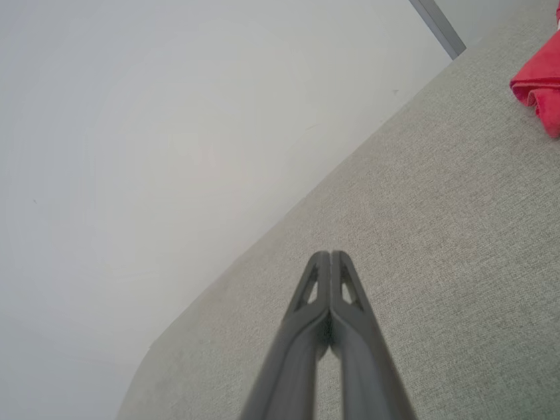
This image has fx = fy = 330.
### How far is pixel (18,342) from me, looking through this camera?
about 77.8 centimeters

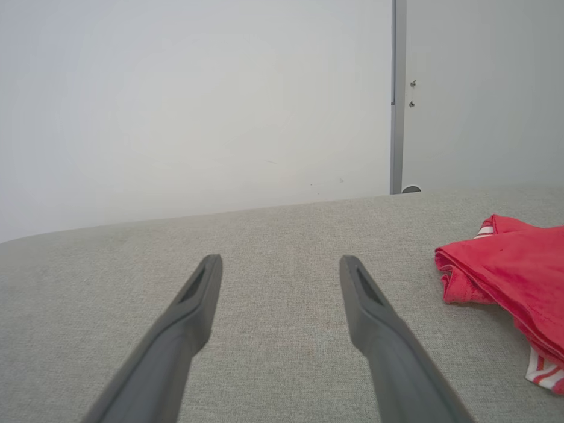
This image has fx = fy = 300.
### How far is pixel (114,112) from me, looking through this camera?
about 61.6 centimeters

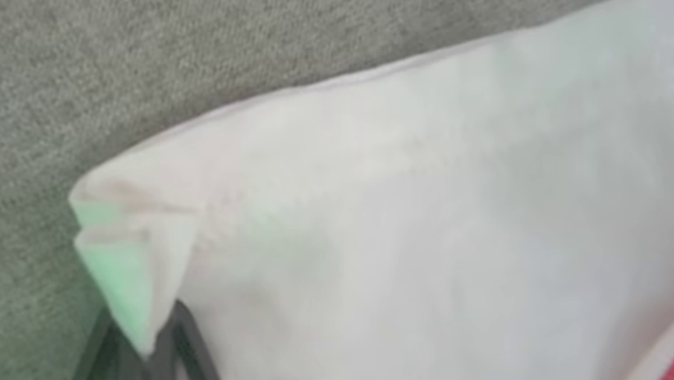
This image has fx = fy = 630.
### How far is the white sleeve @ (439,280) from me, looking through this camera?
about 12.0 centimeters

